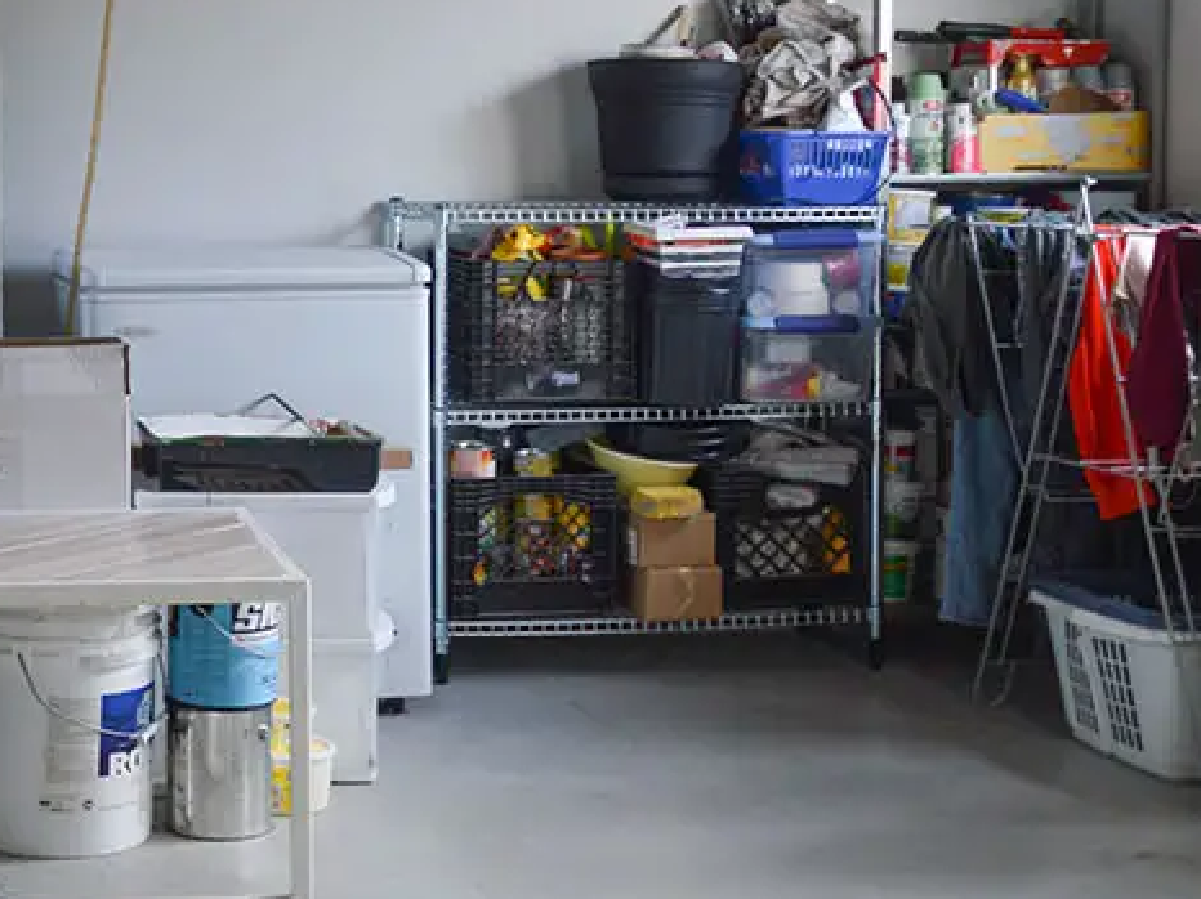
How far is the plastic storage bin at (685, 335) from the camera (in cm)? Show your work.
Edge pixels: (683, 270), (683, 407)
Physical span ≈ 34.2 cm
Span in pixels = 407 - 270 = 137 px
Focal length ≈ 2090 px
Depth = focal length · physical span / span in pixels = 2090 · 34.2 / 137 = 521.7 cm
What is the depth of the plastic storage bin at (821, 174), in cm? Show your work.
Edge pixels: (736, 167), (886, 172)
Physical span ≈ 37.8 cm
Span in pixels = √((886 - 736)² + (172 - 167)²) = 150 px
Depth = focal length · physical span / span in pixels = 2090 · 37.8 / 150 = 526.7 cm
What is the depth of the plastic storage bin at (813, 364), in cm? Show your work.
Edge pixels: (738, 364), (872, 364)
Physical span ≈ 34.3 cm
Span in pixels = 872 - 738 = 134 px
Depth = focal length · physical span / span in pixels = 2090 · 34.3 / 134 = 535.0 cm
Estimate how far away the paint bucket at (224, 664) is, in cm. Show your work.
Edge pixels: (167, 658), (281, 658)
Physical span ≈ 20.4 cm
Span in pixels = 281 - 167 = 114 px
Depth = focal length · physical span / span in pixels = 2090 · 20.4 / 114 = 374.0 cm
